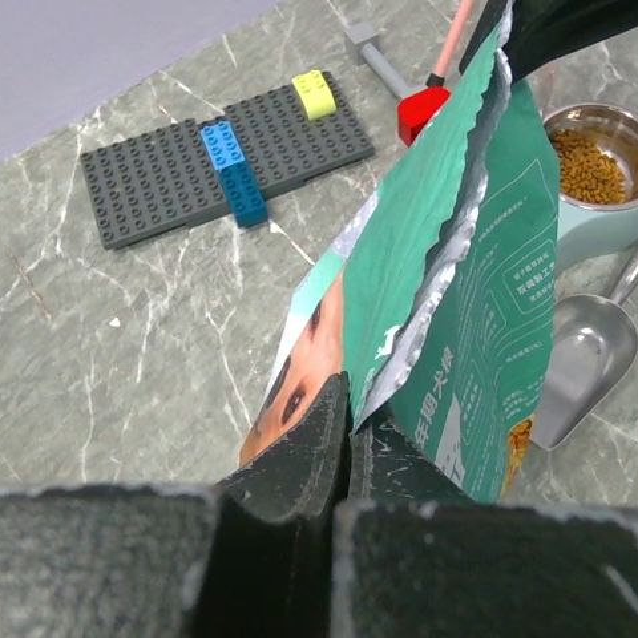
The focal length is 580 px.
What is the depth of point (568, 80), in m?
0.66
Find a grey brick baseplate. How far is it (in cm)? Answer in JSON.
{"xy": [154, 192], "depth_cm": 58.3}
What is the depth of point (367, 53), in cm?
65.9
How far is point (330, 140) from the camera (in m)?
0.60
